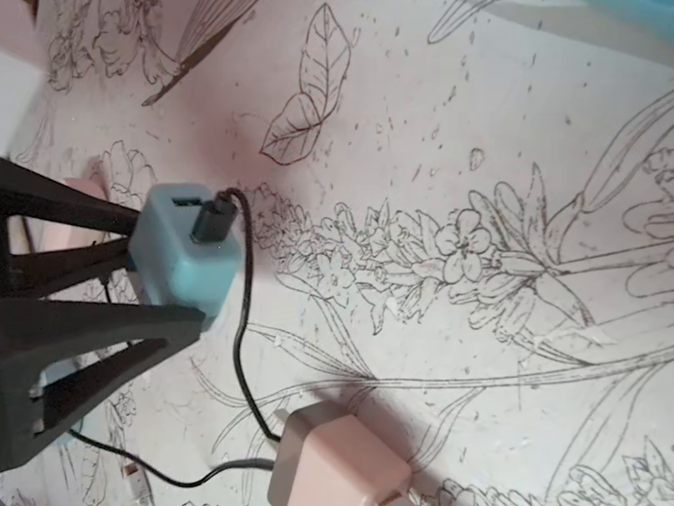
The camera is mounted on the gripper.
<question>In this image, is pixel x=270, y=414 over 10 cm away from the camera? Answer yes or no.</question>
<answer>Yes.</answer>
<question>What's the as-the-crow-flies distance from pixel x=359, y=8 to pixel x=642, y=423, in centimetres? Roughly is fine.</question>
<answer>16</answer>
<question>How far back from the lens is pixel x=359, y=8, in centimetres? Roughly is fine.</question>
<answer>21</answer>
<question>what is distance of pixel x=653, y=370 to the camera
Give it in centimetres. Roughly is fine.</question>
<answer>14</answer>
